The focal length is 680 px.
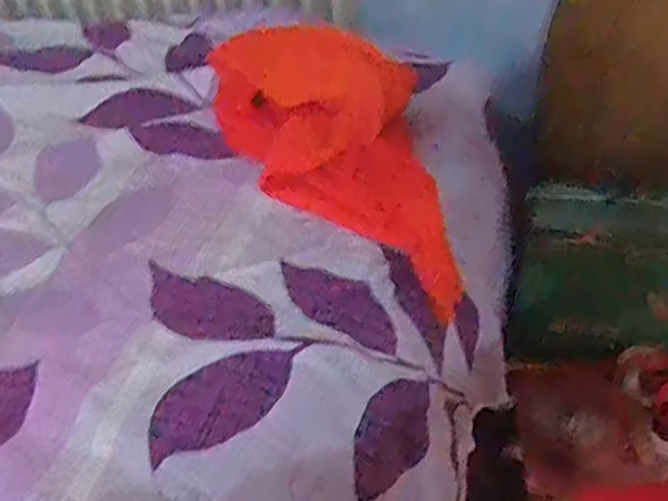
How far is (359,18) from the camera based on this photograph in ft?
3.990

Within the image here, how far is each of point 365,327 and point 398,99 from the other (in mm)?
257

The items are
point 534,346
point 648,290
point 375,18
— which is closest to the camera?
point 648,290

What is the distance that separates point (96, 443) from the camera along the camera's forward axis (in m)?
0.533

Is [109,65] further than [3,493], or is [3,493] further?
[109,65]

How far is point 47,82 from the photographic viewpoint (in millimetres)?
930

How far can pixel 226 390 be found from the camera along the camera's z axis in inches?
22.30

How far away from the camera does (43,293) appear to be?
65.4cm

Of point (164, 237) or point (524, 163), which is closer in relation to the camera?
point (164, 237)

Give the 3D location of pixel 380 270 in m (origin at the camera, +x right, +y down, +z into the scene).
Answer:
(0.045, 0.019, 0.652)

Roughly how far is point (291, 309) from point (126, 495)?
0.685ft

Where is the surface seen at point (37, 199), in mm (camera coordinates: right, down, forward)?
(-328, -56, 756)

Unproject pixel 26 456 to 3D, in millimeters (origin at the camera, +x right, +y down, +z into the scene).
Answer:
(-238, 160, 529)

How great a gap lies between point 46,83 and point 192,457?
625 millimetres

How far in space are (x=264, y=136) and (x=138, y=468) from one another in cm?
38.8

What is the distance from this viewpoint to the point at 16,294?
658mm

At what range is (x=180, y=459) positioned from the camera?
1.713 ft

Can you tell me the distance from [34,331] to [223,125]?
1.045ft

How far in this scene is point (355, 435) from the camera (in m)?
0.554

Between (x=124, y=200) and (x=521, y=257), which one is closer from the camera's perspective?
(x=124, y=200)

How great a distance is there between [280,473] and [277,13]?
31.98 inches

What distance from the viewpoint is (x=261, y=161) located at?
0.756 meters

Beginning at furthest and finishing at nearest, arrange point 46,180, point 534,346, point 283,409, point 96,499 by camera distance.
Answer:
1. point 534,346
2. point 46,180
3. point 283,409
4. point 96,499
